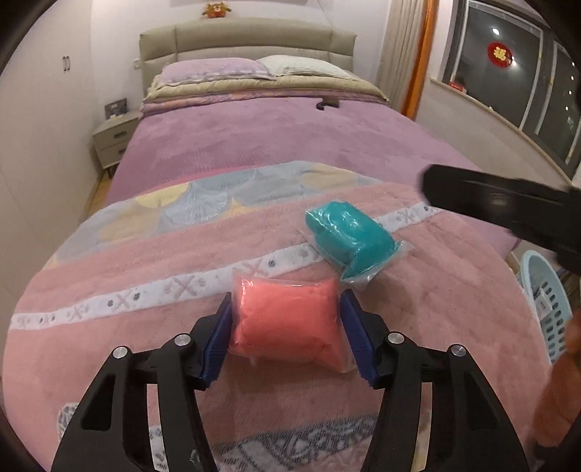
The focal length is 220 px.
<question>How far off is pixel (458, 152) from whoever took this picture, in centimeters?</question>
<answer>around 99.1 centimeters</answer>
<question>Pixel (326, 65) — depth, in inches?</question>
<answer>around 49.7 inches</answer>
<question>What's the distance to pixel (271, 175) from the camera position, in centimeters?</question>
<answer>around 20.8 centimeters</answer>
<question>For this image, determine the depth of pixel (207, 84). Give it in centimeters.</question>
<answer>around 95.3 centimeters</answer>
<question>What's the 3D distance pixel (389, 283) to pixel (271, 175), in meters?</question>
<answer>around 0.142 meters</answer>
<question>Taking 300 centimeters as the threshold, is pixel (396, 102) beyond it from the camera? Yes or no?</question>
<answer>no</answer>
